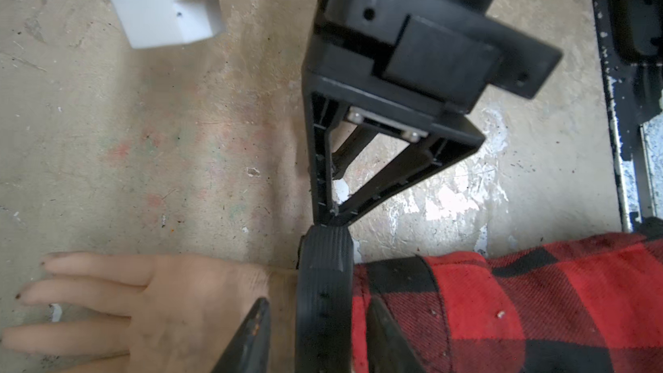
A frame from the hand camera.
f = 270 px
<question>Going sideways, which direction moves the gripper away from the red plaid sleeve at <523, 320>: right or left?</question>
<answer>Left</answer>
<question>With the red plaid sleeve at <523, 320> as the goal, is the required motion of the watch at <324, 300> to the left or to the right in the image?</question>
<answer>Right</answer>
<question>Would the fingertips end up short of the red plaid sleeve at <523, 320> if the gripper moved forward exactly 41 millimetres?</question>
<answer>No</answer>
